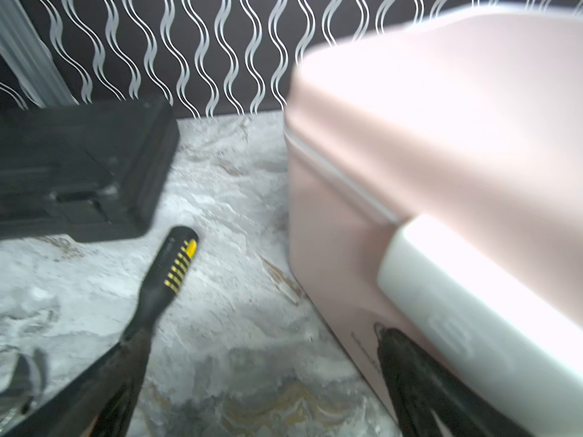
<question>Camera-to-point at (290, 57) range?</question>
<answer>Around 395mm.</answer>
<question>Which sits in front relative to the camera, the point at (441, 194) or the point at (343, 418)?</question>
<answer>That's the point at (441, 194).</answer>
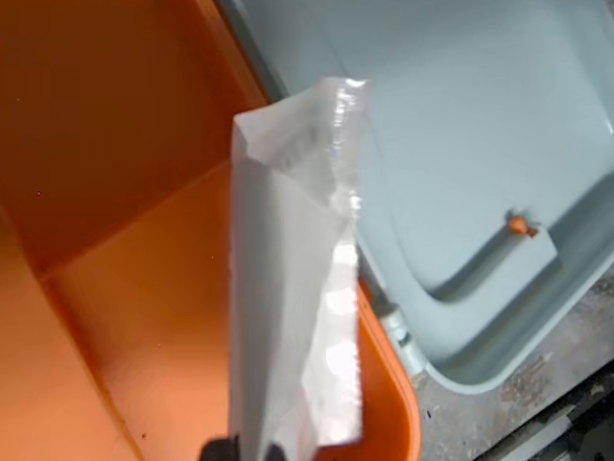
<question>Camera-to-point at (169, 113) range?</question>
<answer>Around 203mm.</answer>
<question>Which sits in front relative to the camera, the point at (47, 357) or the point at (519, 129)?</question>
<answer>That's the point at (47, 357).</answer>
